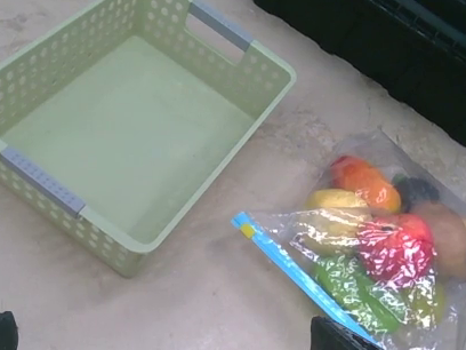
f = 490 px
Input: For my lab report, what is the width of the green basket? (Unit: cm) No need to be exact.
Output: 22 centimeters.
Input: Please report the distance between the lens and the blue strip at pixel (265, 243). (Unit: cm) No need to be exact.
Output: 46 centimeters.
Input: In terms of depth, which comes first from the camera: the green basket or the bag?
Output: The bag.
